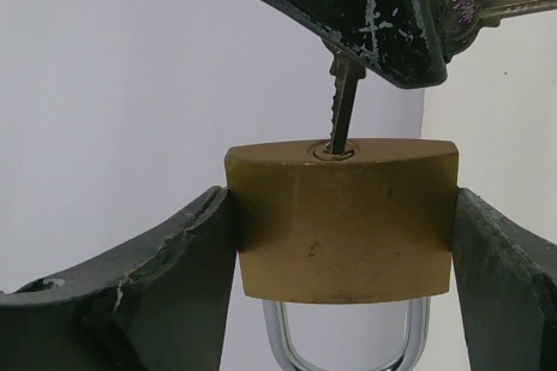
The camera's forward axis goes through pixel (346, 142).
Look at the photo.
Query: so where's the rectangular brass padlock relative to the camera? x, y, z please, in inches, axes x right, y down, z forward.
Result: [0.1, 1.0, 5.3]
